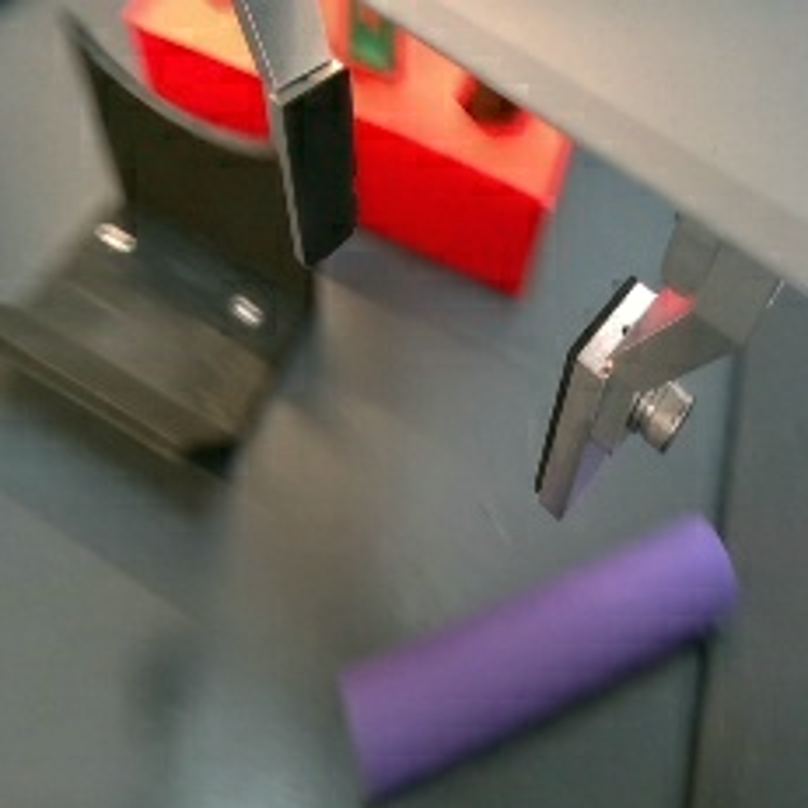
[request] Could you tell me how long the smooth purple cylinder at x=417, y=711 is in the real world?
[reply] 14.8 cm
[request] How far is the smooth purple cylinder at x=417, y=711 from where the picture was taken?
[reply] 17.2 cm
